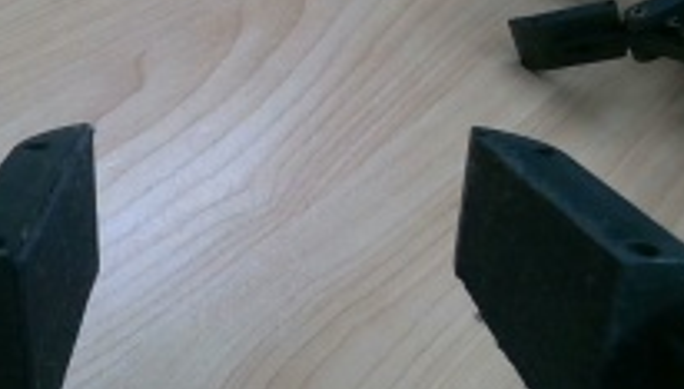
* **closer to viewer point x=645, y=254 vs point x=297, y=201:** point x=645, y=254
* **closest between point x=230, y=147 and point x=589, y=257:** point x=589, y=257
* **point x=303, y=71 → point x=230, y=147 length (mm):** 49
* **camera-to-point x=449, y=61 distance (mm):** 300
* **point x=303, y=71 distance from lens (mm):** 271
